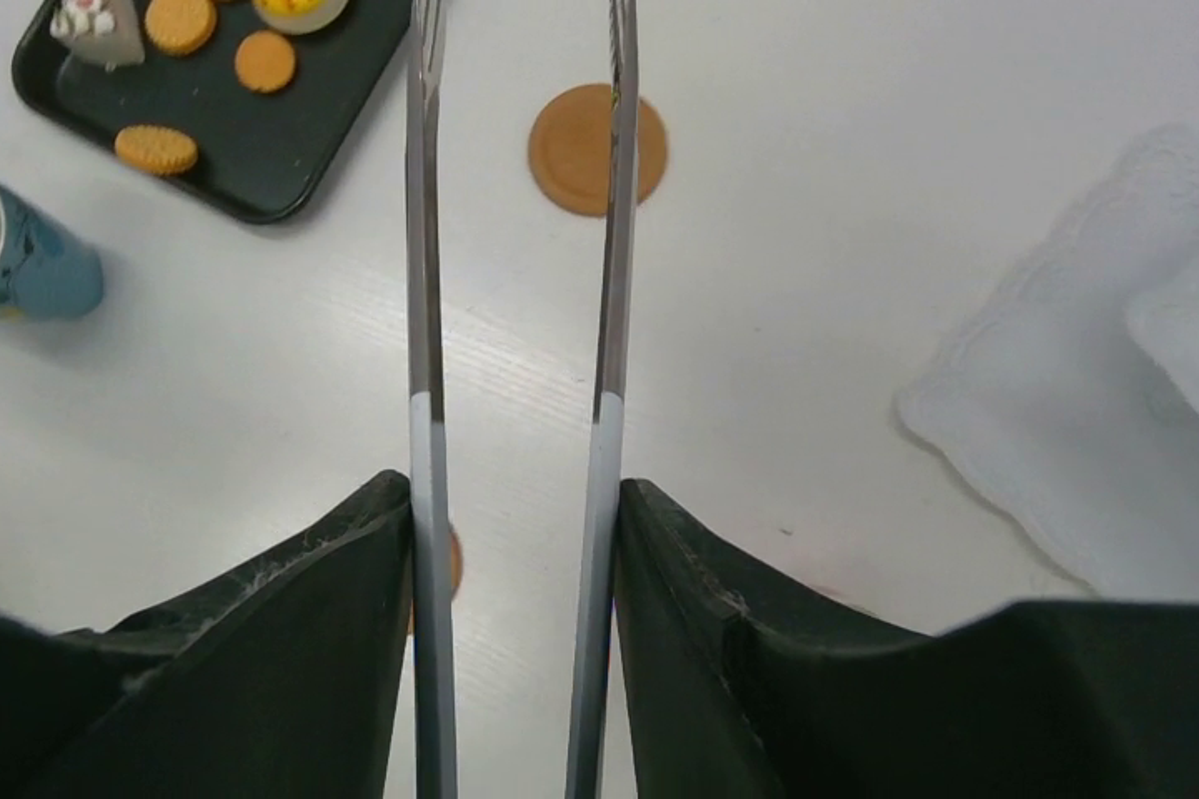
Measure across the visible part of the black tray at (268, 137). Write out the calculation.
True size ~ 22.8 cm
Opposite edges: (35, 111), (358, 111)
Size in the image = 358 - 35 = 323 px
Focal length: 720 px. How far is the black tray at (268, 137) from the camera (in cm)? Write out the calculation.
Distance = focal length * true size / size in the image = 720 * 22.8 / 323 = 50.8 cm
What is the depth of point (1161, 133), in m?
0.443
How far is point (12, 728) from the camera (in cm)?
3.7
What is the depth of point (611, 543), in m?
0.138
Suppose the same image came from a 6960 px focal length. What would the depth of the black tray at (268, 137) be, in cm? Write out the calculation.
Distance = focal length * true size / size in the image = 6960 * 22.8 / 323 = 491.3 cm
